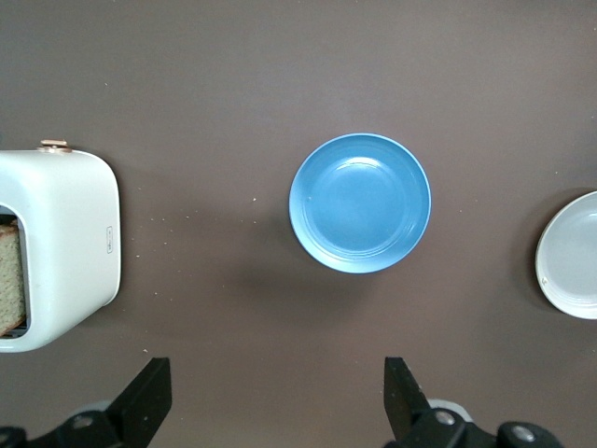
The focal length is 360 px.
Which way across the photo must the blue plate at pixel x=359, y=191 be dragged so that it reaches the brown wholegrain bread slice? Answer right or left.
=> left
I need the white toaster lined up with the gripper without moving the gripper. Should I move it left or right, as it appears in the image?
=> right
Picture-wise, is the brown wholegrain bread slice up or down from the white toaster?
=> down
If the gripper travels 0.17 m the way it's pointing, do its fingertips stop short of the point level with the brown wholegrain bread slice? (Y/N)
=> Y
